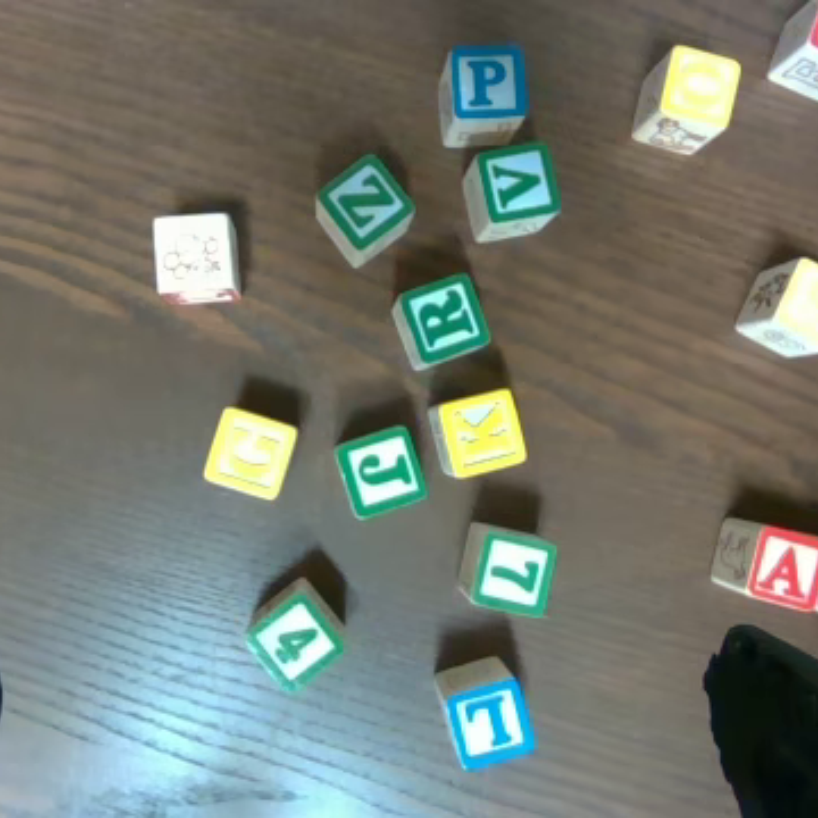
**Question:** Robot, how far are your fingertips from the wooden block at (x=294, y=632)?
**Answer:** 200 mm

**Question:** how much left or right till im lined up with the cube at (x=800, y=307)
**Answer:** 185 mm right

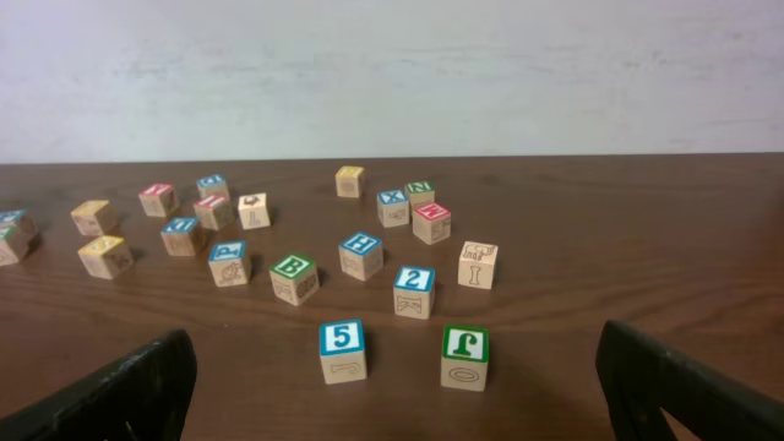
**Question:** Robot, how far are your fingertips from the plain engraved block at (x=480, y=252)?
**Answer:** 268 mm

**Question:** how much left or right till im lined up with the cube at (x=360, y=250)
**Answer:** 27 mm left

